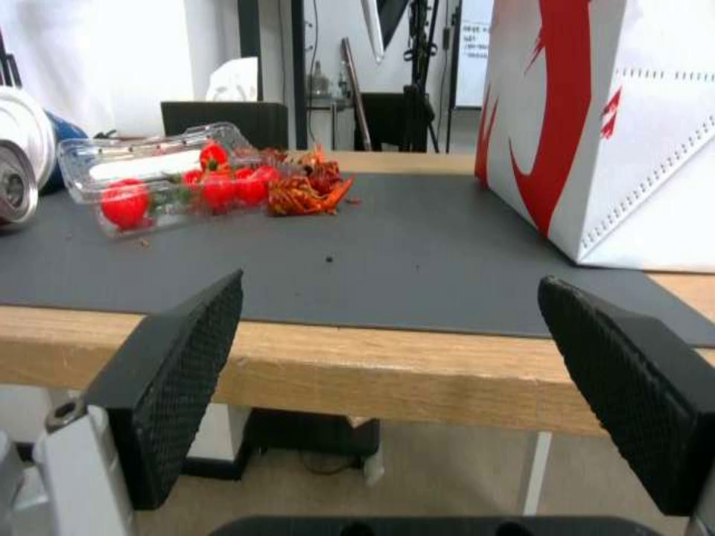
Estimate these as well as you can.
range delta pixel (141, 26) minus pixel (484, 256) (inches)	18.2
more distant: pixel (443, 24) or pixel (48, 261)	pixel (443, 24)
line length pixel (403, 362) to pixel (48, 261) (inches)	10.8
